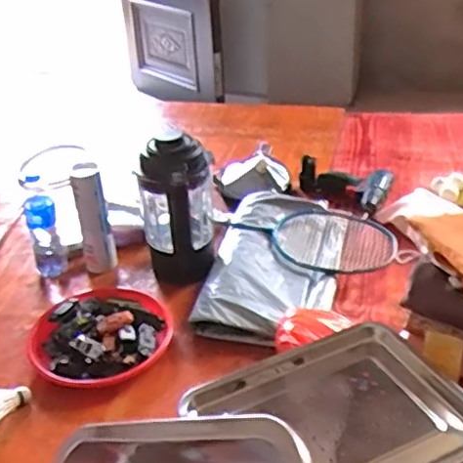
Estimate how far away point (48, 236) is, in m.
1.327
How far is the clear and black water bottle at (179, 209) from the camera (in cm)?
126.1
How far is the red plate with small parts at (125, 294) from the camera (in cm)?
116.2
